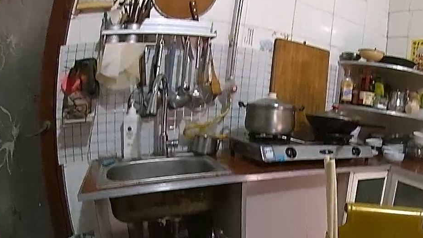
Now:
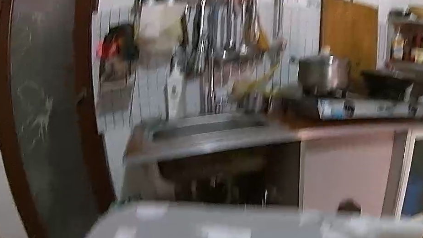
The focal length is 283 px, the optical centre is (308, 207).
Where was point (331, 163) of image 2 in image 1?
[273, 205]
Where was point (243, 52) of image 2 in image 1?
[196, 95]
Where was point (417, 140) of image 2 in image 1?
[360, 181]
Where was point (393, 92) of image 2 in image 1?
[337, 135]
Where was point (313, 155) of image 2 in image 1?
[255, 196]
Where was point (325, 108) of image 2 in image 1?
[268, 152]
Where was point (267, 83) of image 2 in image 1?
[217, 125]
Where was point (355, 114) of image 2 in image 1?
[297, 157]
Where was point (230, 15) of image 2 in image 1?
[185, 57]
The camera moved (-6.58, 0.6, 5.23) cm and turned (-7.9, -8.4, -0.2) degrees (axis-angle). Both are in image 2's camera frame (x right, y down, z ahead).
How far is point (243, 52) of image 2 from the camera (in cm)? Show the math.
Match in image 1: (196, 95)
Lens distortion: too large to triangulate
Estimated depth ≈ 118.1 cm
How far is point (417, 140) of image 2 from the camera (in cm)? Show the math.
Match in image 1: (360, 181)
Lens distortion: too large to triangulate
Estimated depth ≈ 134.1 cm
